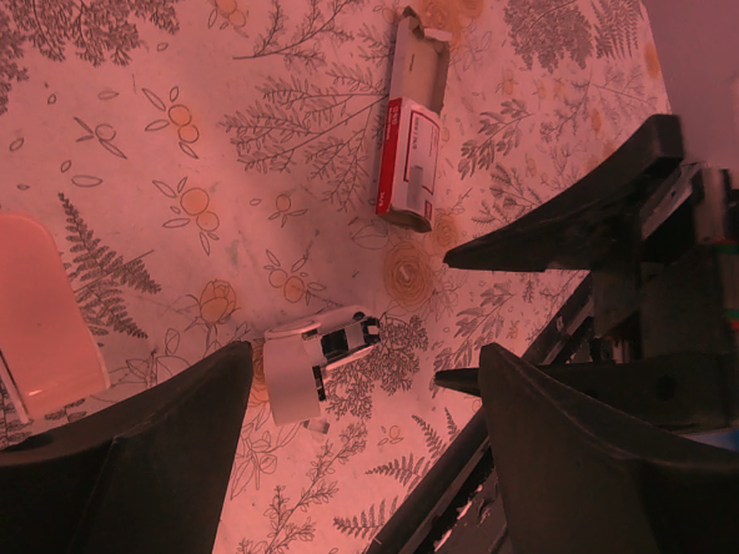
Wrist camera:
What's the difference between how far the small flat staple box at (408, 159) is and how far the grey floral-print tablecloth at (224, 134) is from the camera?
0.048 m
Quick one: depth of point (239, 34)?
0.228 m
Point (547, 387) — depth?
0.103 m
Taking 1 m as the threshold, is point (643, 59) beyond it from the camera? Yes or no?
No
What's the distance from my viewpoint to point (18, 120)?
0.172 m
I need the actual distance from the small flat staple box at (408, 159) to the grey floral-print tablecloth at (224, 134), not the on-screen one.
0.099 m
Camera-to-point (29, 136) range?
0.173 m
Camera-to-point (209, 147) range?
0.215 m
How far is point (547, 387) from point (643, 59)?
0.573 m
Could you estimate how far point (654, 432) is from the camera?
0.080 m
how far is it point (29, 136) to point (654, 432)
0.208 m
